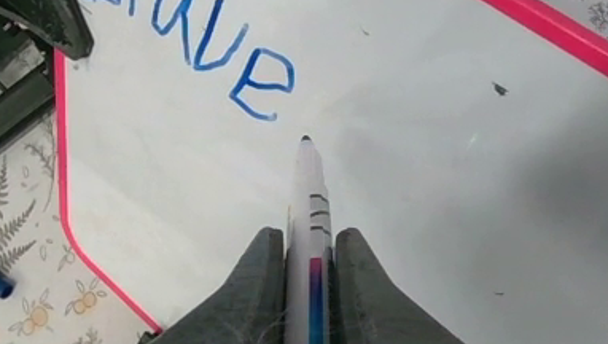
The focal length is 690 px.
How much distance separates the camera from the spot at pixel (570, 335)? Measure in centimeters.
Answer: 20 centimeters
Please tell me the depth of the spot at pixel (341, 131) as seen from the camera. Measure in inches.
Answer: 9 inches
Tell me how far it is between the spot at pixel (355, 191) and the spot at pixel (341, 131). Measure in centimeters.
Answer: 2 centimeters
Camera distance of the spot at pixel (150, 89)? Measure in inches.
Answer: 11 inches
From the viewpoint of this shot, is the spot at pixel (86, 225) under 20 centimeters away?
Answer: no
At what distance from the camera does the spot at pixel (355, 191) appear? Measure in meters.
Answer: 0.23 meters
